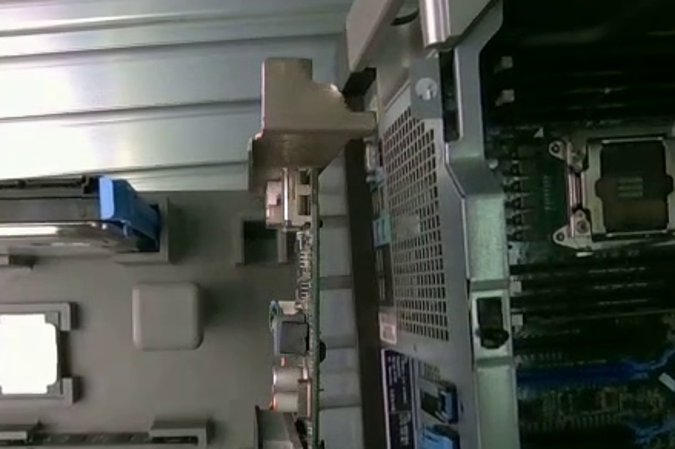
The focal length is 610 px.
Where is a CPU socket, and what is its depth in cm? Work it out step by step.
Location: (631, 177)
Opposite edges: (626, 127), (632, 244)
Apparent size = √((632 − 626)² + (244 − 127)²) = 117 px
Actual size ≈ 7.4 cm
Depth = focal length × actual size ÷ apparent size = 610 × 7.4 ÷ 117 = 38.6 cm
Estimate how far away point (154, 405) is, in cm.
39.5
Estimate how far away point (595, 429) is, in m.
0.386
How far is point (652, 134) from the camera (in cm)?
37.9
